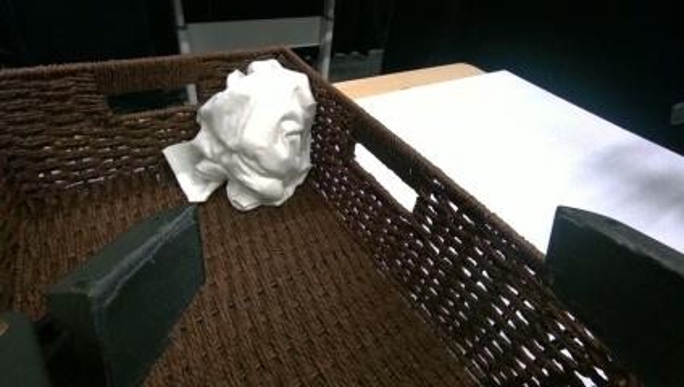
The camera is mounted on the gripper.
I'd like the distance from the camera to the spot at (x=216, y=253).
[A] 294 mm [B] 193 mm [C] 127 mm [D] 448 mm
-> [A] 294 mm
I'd like the distance from the camera to the spot at (x=62, y=18).
[A] 1256 mm [B] 769 mm [C] 2052 mm
-> [A] 1256 mm
I'd like the distance from the camera to the spot at (x=28, y=28).
[A] 483 mm [B] 1253 mm [C] 778 mm
-> [B] 1253 mm
I'd like the distance from the camera to the spot at (x=436, y=368).
[A] 400 mm [B] 655 mm [C] 245 mm [D] 1072 mm
-> [C] 245 mm
I'd like the distance from the camera to the spot at (x=128, y=126).
[A] 321 mm [B] 149 mm
-> [A] 321 mm
I'd like the distance from the camera to the spot at (x=652, y=218).
[A] 1766 mm [B] 876 mm [C] 435 mm
-> [C] 435 mm
What depth would a depth sensor at the camera report for the spot at (x=599, y=86)?
[A] 778 mm [B] 373 mm
-> [A] 778 mm
